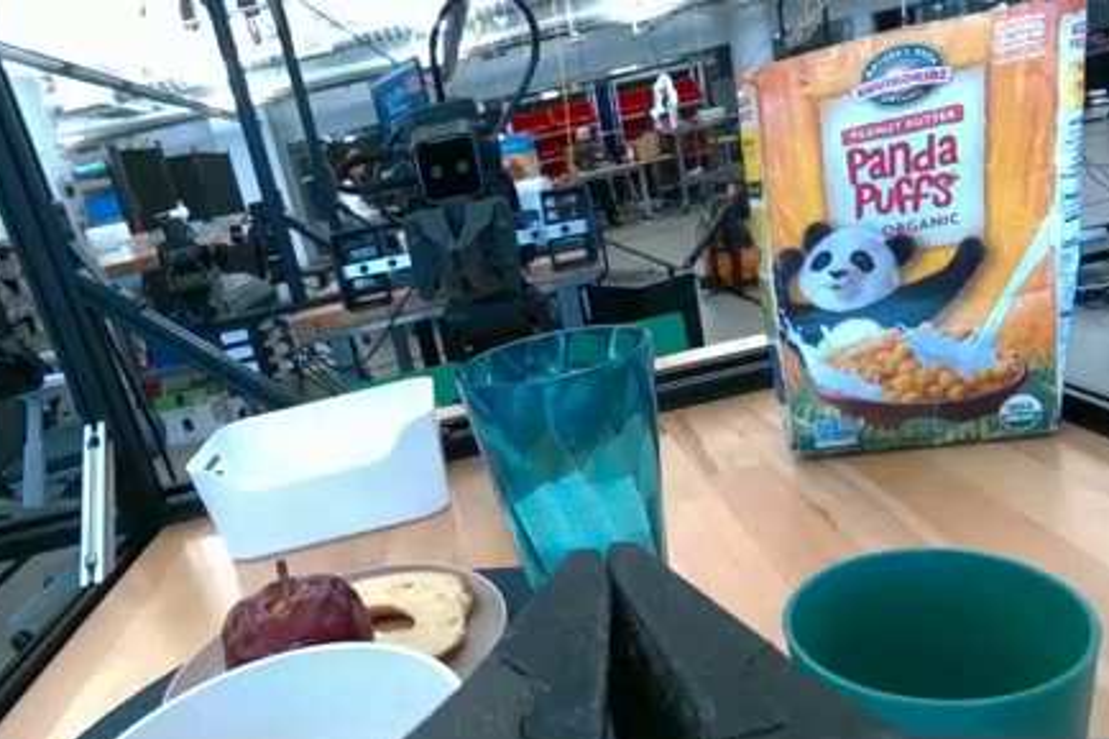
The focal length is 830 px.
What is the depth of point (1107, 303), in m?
3.564
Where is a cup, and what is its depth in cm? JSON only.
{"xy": [949, 635], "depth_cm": 24.9}
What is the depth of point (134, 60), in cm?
445.9
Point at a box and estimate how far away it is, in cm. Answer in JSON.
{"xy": [918, 118], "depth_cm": 49.8}
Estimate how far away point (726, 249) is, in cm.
538.0
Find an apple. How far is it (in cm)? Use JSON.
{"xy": [305, 609], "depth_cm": 36.0}
